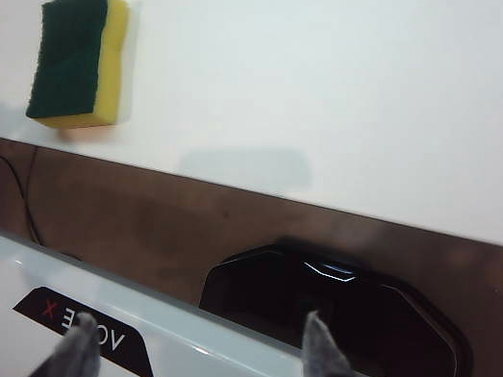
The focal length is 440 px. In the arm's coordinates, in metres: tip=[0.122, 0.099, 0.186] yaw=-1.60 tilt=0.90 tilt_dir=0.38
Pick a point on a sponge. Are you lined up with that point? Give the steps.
Sponge: at (77, 83)
Going straight down, the gripper lands at: (449, 274)
Error right in the image ≈ -0.207 m
Error up in the image ≈ 0.144 m
Image right, in the arm's axes = (cos(yaw), sin(yaw)) = (cos(-1.60), sin(-1.60)) = (-0.029, -1.000)
Image up, in the arm's axes = (-sin(yaw), cos(yaw)) = (1.000, -0.029)
Move = error right · image right + error up · image up = -0.207 · (-0.029, -1.000) + 0.144 · (1.000, -0.029) = (0.150, 0.203) m
Target = tip + move = (0.122, 0.099) + (0.150, 0.203) = (0.272, 0.302) m
Length of the move = √(0.150² + 0.203²) = 0.252 m
Lined up (within 0.02 m)? 0.252 ≥ 0.02, so no
